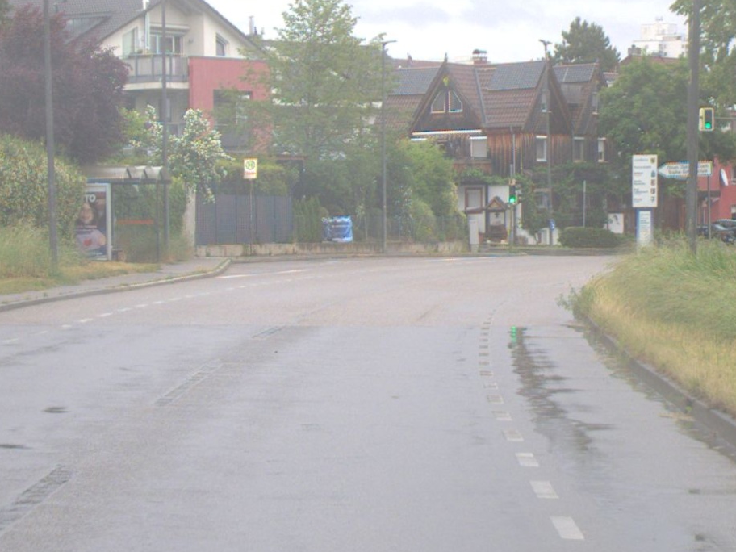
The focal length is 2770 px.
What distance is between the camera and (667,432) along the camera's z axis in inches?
788

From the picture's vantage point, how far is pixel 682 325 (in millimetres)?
30853

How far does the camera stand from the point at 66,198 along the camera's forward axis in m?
67.7

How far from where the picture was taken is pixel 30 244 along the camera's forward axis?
54.3 m

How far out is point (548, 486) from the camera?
1596 cm

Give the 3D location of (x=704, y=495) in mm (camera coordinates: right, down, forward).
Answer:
(1848, 1201, 15221)

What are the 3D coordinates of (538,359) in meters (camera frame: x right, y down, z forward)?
(1.84, 0.89, 29.79)

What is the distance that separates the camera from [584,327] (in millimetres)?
39117

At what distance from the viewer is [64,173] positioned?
2634 inches

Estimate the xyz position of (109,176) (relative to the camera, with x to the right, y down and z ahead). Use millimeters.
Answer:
(-6699, -2561, 71488)

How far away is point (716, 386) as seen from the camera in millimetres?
22148

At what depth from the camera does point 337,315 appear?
42.1 metres
